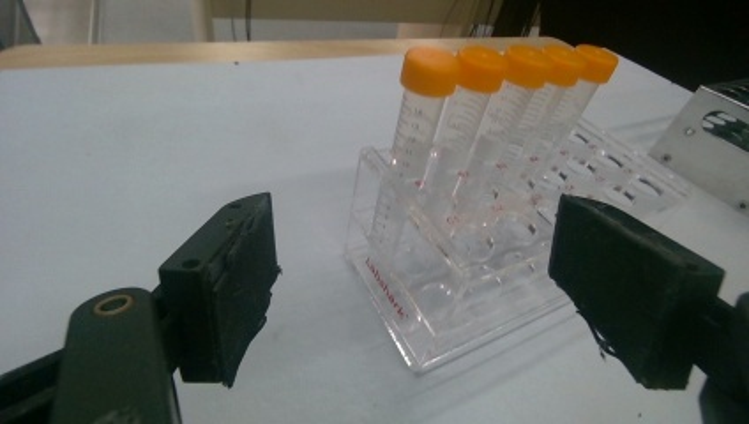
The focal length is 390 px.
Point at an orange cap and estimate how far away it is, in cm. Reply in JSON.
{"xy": [430, 71], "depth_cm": 13.7}
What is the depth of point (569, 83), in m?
0.169
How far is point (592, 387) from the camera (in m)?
0.188
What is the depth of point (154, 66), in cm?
34.7
